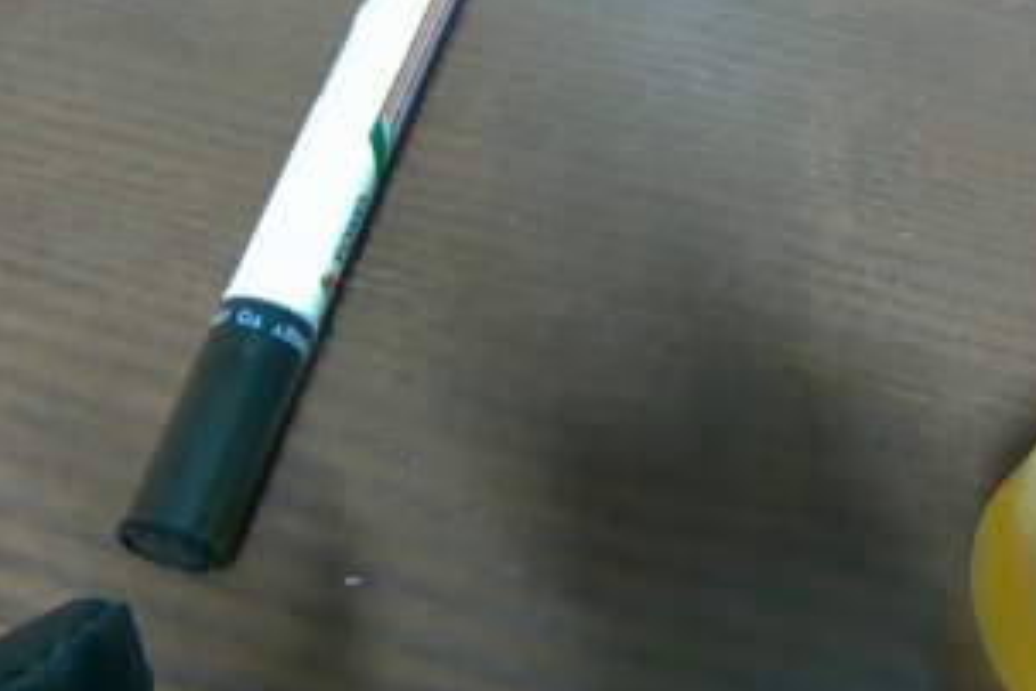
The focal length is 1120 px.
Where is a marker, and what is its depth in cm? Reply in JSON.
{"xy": [186, 525], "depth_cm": 15.4}
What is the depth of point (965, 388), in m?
0.19
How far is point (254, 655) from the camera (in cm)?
15.5
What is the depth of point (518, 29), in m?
0.23
